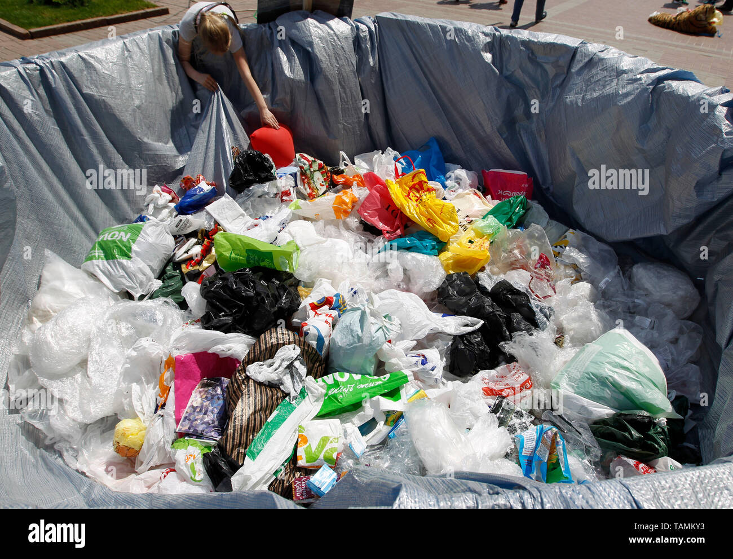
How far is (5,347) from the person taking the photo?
7.30ft

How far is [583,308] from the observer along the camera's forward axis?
2633 millimetres

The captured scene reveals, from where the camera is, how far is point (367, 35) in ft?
11.6

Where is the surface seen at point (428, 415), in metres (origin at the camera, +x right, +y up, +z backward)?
(0.27, -0.60, -1.85)

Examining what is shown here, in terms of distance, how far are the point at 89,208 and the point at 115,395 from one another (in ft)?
4.73

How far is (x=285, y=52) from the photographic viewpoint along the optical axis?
11.2 ft

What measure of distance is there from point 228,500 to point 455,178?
9.93ft

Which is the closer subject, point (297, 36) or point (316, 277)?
point (316, 277)

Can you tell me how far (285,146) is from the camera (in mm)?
3439

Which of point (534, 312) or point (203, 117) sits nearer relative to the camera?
point (534, 312)

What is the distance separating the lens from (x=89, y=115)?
109 inches

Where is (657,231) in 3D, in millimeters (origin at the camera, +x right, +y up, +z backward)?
(1889, 311, -2734)

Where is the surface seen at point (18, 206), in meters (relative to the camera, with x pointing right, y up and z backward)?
(-2.05, 0.43, -2.48)

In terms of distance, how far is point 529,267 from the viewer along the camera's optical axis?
3023mm

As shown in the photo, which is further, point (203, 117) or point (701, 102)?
point (203, 117)

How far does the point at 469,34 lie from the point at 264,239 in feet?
7.58

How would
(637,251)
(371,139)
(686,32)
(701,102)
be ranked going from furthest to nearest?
(686,32) → (371,139) → (637,251) → (701,102)

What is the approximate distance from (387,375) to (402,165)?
2075 mm

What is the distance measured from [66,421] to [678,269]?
365cm

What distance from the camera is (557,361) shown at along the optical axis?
2.34 meters

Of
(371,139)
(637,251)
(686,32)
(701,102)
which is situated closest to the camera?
(701,102)

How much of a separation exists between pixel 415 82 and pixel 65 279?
2.99 meters

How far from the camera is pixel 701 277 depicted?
2.71 m
